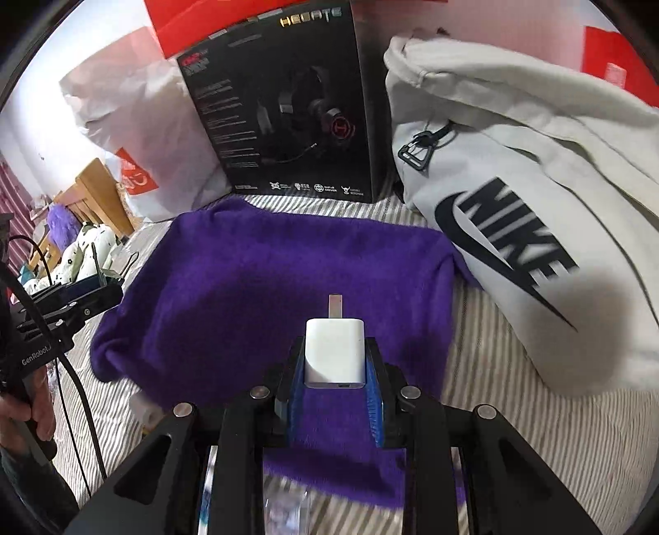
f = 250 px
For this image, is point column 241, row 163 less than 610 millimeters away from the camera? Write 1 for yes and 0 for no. 1
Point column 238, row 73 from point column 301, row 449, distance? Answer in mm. roughly 341 millimeters
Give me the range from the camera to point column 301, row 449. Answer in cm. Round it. roughly 15 centimeters
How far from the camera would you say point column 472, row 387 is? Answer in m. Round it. roughly 0.16 meters
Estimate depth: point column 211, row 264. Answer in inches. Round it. roughly 11 inches
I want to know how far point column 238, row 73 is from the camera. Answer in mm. roughly 180 millimeters
